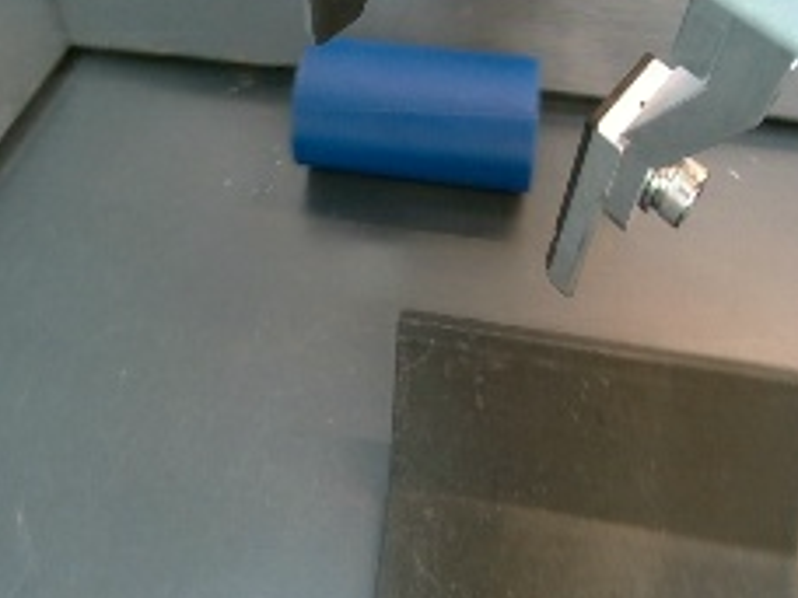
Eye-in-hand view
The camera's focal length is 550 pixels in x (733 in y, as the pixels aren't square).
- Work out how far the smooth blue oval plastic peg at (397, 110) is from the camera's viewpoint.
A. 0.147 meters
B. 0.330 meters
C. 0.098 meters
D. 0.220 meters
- D. 0.220 meters
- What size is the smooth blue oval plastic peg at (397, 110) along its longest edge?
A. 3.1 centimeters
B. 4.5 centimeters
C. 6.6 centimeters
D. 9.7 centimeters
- D. 9.7 centimeters
